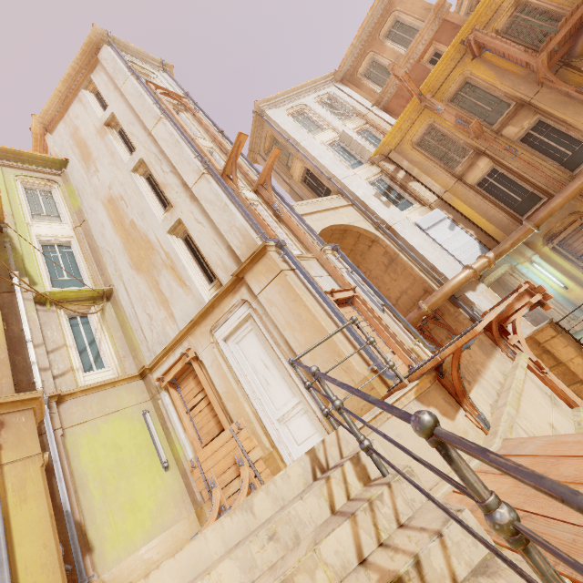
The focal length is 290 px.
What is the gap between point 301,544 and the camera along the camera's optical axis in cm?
217

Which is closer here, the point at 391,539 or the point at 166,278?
the point at 391,539

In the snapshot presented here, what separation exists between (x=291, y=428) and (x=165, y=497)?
12.1 ft

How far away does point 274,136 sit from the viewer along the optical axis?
18938 mm

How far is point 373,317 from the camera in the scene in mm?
8383

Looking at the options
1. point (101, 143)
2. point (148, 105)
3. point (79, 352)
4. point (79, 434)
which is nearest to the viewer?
point (79, 434)

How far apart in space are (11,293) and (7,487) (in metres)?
7.38

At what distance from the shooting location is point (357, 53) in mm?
19188

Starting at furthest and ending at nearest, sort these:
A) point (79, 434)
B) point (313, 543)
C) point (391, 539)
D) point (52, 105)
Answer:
point (52, 105) → point (79, 434) → point (313, 543) → point (391, 539)

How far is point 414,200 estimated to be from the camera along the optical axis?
15.0 m

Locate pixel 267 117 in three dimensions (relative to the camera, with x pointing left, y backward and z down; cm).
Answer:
(154, -1859, -1107)

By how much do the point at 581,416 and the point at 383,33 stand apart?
22605 mm

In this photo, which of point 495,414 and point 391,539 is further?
point 495,414

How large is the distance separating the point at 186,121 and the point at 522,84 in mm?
14948

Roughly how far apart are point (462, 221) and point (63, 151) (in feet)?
65.9

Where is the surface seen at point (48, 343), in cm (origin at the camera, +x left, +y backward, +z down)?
(718, -862, 155)

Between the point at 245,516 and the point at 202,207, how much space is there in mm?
8747

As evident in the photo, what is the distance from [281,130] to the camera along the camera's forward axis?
17.9m

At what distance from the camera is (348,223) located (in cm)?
1385

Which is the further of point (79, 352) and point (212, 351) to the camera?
point (79, 352)

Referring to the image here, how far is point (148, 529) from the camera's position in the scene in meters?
6.71

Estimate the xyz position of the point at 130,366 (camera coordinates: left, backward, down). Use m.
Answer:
(5.19, -9.41, 2.43)

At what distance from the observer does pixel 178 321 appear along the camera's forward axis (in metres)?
9.20
